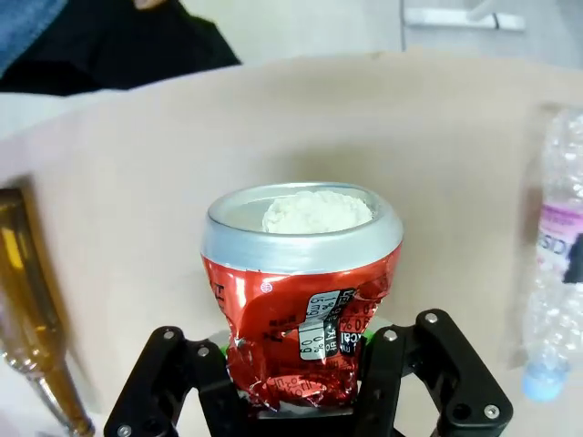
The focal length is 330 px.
How far apart are the crumpled red can at (301, 309) and the surface at (14, 280) in real space, point to point (metres)?
Answer:
0.186 m.
The surface at (434, 320) is how far from the camera (metres)?
Answer:
0.110 m.
What depth would a depth sensor at the camera report for the crumpled red can at (301, 309) (metres)?
Answer:
0.092 m.
